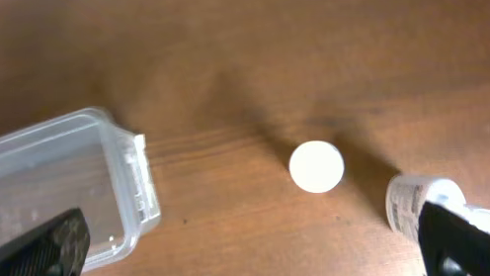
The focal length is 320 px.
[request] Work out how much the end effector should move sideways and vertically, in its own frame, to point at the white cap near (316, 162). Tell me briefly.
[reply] It's 51 mm to the right and 53 mm down.
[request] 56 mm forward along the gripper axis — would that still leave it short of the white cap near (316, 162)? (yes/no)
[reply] Yes
